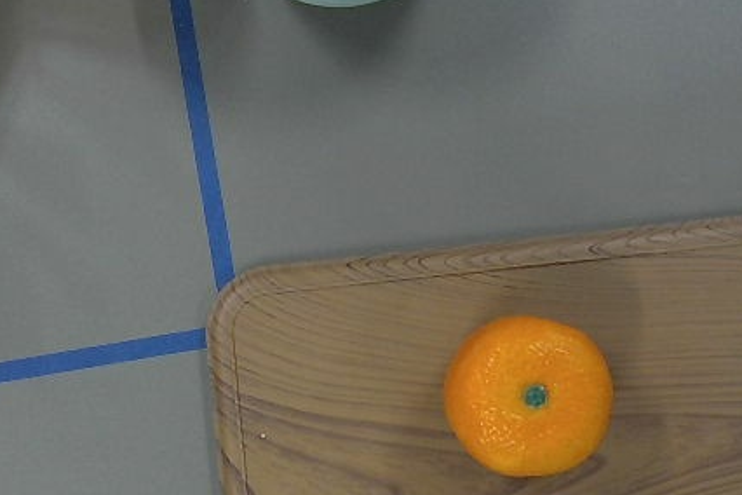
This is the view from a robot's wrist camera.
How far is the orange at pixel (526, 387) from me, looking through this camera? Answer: 32.9 cm
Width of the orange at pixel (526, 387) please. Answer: 6.8 cm
